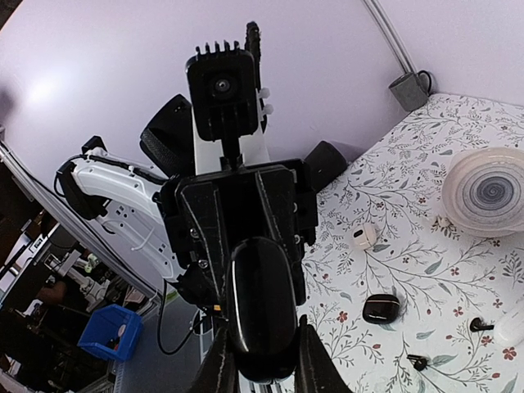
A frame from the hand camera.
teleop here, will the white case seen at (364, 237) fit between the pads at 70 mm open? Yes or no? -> Yes.
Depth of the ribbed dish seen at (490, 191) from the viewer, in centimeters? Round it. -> 34 cm.
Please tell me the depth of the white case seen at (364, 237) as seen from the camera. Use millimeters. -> 461 mm.
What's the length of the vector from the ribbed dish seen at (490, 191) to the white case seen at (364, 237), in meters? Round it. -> 0.23 m.
